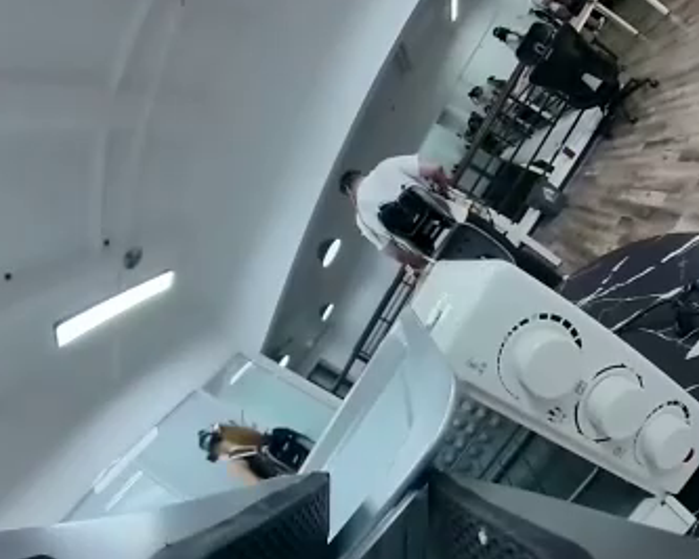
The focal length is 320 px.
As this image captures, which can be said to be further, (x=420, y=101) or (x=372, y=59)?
(x=420, y=101)

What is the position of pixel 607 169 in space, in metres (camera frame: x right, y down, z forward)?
(1.877, -0.882, 1.906)

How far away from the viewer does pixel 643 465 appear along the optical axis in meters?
0.143

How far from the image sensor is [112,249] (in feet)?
9.703

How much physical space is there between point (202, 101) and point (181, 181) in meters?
0.853

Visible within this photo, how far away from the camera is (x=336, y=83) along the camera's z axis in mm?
3004

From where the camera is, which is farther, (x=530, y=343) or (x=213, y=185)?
(x=213, y=185)

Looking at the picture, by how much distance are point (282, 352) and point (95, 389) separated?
8.701ft

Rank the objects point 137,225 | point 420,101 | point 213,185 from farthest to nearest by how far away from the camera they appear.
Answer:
point 420,101 > point 213,185 > point 137,225

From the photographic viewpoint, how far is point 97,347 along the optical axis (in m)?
2.725

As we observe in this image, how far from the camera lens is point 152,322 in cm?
341.8

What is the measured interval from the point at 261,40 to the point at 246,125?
0.874 metres

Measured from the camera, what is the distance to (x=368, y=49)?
9.221 feet

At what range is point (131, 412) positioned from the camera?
2.814 metres

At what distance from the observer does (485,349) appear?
0.519 ft

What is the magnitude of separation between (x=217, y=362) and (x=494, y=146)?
4.396 metres

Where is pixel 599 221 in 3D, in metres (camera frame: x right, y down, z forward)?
(1.597, -0.422, 1.718)
